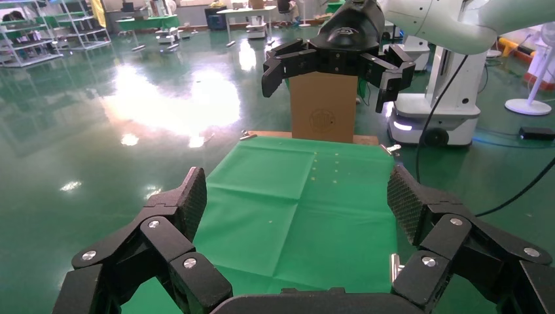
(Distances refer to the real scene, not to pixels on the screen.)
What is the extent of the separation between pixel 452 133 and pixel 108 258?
93.44 inches

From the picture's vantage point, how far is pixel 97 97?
3300mm

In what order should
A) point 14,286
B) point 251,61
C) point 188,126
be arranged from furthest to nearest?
1. point 251,61
2. point 188,126
3. point 14,286

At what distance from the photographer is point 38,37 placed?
4.73 metres

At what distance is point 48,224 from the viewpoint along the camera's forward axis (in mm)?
1694

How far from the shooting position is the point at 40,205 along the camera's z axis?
1.83 metres

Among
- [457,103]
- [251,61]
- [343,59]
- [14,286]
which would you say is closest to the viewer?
[343,59]

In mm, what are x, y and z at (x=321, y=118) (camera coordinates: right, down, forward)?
(232, -227, 1521)

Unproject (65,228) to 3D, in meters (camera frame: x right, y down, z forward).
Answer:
(-1.257, 0.404, 1.670)

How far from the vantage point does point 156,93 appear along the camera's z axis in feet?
11.01

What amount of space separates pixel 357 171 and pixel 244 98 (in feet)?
8.09

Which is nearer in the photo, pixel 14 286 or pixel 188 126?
pixel 14 286

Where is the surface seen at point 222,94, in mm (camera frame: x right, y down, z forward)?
(-647, -764, 3292)

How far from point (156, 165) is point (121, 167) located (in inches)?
10.16

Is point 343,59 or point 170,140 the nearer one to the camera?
point 343,59

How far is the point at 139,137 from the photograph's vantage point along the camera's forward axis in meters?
2.51

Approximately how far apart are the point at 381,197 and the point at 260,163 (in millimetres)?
394

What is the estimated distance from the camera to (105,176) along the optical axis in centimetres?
206.8

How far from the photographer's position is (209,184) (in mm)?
860

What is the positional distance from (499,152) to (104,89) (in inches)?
161.82

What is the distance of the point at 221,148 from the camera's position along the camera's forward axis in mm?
2353

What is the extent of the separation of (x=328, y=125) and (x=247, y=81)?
2.34 m
